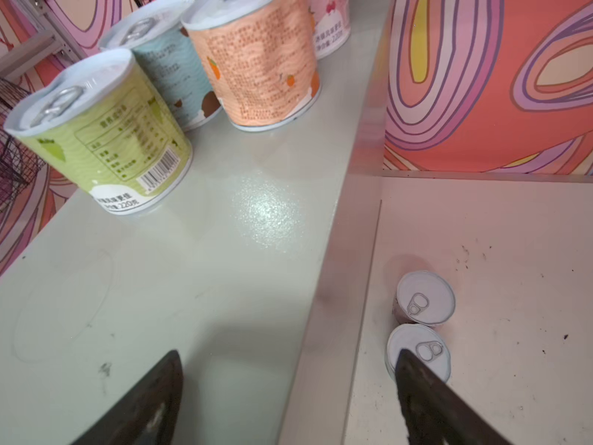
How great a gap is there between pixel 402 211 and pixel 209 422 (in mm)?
505

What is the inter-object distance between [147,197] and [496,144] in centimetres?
60.0

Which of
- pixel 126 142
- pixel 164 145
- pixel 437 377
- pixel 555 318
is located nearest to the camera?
pixel 437 377

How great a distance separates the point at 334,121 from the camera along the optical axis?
6.22 inches

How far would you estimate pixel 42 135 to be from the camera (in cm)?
11.4

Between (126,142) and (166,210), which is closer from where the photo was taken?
(126,142)

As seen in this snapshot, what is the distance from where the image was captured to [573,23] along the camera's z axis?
1.140 feet

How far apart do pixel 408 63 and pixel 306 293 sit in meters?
0.471

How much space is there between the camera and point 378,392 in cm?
36.7

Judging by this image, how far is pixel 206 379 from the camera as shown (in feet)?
0.309

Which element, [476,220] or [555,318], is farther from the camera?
[476,220]

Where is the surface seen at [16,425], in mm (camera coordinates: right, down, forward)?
(-122, 82, 102)

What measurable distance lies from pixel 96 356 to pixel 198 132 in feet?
0.491

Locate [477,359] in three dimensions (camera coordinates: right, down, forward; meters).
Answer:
(0.254, 0.180, 0.365)

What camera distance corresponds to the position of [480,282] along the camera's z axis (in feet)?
1.369

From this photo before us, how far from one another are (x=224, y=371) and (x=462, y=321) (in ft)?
1.373

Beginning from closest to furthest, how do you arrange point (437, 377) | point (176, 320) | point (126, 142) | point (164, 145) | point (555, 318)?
point (437, 377)
point (176, 320)
point (126, 142)
point (164, 145)
point (555, 318)

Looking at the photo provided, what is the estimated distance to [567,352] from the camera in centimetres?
35.0

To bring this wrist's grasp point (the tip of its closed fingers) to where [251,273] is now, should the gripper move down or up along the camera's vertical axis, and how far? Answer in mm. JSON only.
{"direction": "up", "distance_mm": 28}

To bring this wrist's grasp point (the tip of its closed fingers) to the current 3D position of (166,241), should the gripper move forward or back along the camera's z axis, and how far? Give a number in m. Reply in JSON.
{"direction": "forward", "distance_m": 0.045}

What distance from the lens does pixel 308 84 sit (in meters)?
0.164

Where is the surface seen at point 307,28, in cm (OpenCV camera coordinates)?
(0.6, -10.8, 14.8)

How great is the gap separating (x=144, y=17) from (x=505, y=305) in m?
0.543

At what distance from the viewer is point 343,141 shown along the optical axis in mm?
146

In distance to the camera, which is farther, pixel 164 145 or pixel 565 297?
pixel 565 297

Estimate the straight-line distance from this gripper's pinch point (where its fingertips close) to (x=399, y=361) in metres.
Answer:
0.044

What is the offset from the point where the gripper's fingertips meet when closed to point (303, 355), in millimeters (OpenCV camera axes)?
(8, -3, 1)
